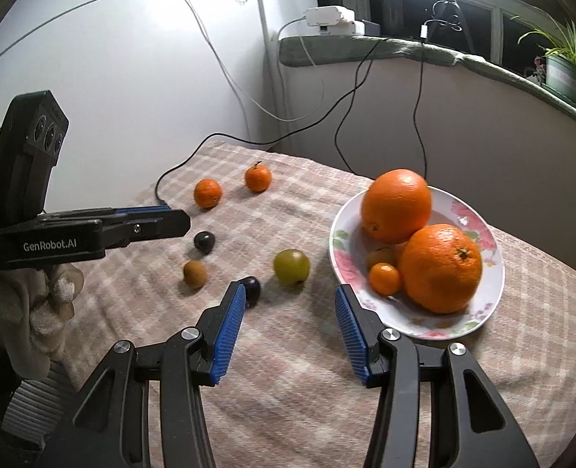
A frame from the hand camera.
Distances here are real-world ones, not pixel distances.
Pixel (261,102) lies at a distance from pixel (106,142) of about 0.418 meters.
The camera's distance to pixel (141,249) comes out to 0.265 meters.
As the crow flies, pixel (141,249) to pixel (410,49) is 0.579 meters.
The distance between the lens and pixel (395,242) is 0.194 meters.
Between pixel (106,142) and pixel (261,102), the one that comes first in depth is pixel (106,142).
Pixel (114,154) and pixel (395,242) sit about 0.442 meters from each other.
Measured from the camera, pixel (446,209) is 0.222 meters away.
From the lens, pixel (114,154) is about 0.315 meters away.
